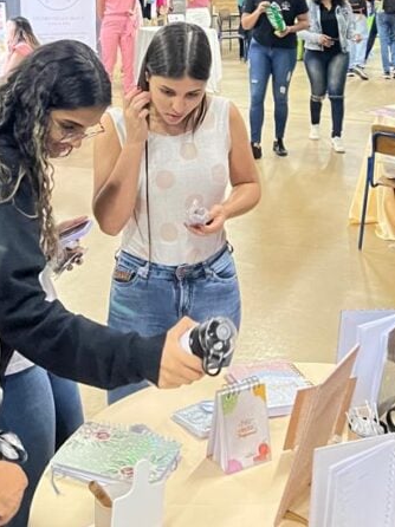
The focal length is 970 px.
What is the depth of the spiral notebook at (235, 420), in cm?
191.3
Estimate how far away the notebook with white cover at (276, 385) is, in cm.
227.9
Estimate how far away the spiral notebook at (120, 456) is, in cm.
191.6
